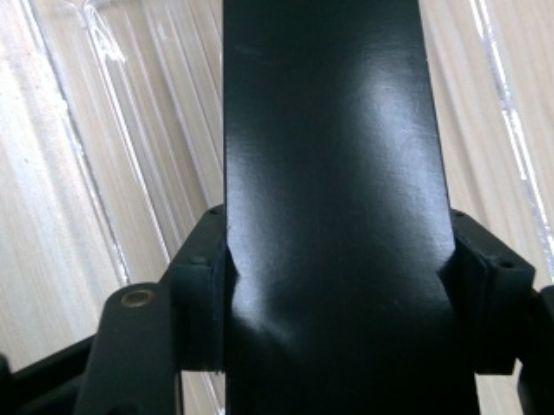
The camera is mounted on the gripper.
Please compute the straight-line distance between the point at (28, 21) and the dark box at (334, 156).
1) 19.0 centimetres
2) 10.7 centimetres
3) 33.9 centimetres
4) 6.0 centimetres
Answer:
1
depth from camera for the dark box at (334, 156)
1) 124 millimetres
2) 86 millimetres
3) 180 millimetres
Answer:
2
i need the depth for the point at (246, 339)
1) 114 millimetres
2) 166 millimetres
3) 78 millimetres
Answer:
3
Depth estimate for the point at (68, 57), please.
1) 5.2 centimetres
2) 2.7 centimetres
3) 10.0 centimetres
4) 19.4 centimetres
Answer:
4
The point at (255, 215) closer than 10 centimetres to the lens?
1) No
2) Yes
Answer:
2
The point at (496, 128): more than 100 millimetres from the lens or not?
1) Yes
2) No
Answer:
1
